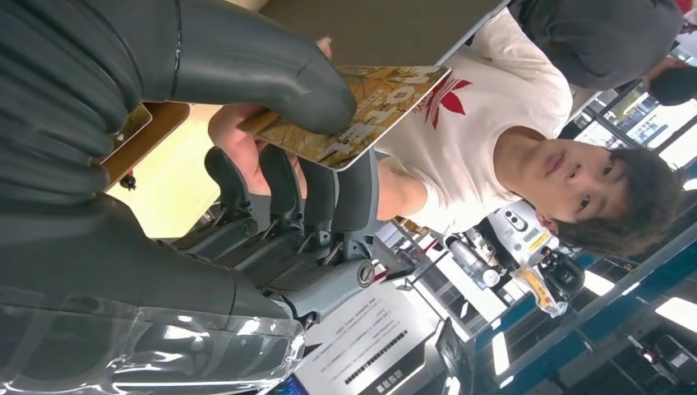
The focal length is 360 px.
range to the surface at (174, 186) - 55cm
the surface at (507, 243) camera distance - 180cm
the surface at (489, 250) camera range - 191cm
Euclidean the surface at (537, 288)–the surface at (570, 281) - 25cm
true distance the surface at (174, 186) to the surface at (489, 250) - 173cm
the surface at (533, 281) distance from the surface at (457, 41) - 181cm
the surface at (537, 288) or the surface at (457, 41) farther away - The surface at (537, 288)
the surface at (570, 281) depth from viewpoint - 186cm
